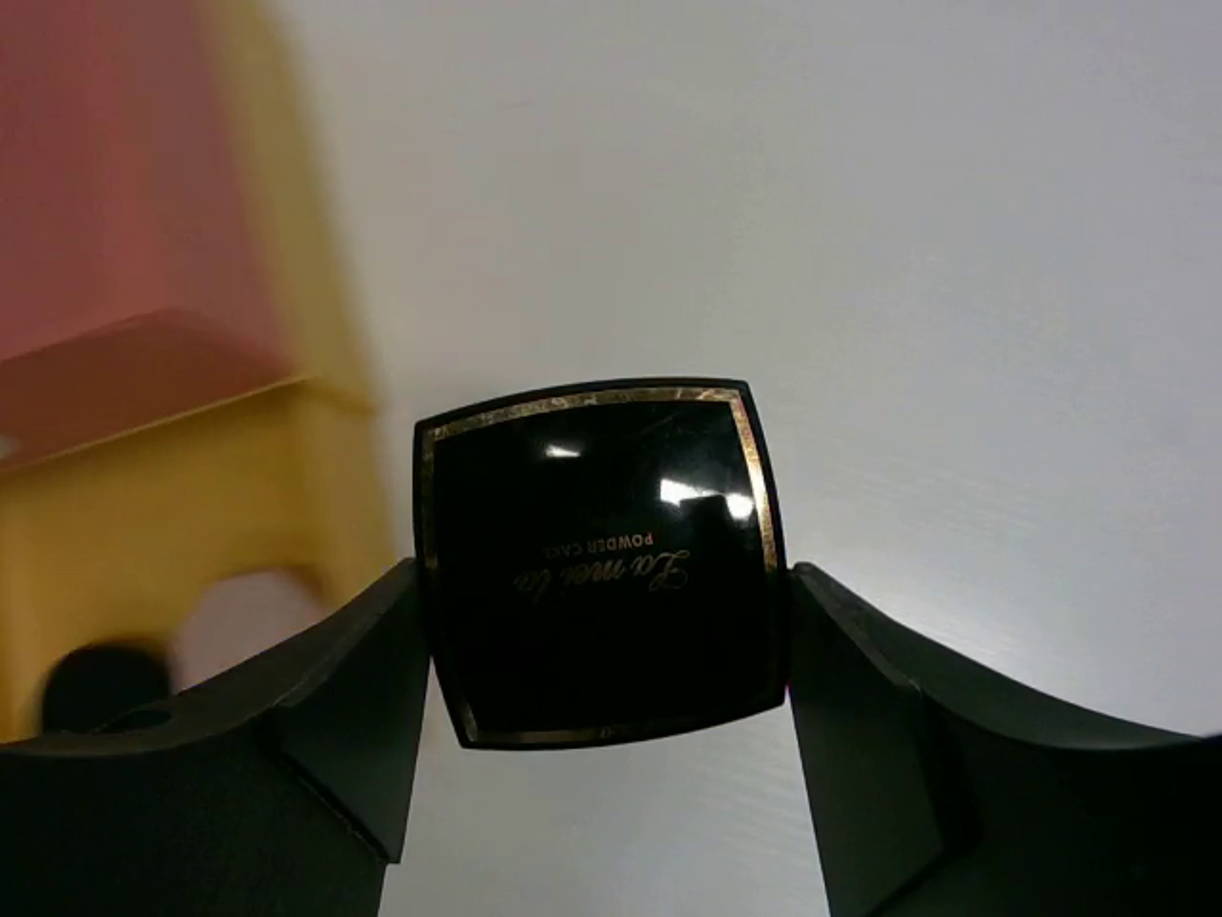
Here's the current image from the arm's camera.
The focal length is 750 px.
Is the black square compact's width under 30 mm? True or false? false
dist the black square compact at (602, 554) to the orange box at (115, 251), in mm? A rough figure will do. ~172 mm
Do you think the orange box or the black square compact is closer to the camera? the black square compact
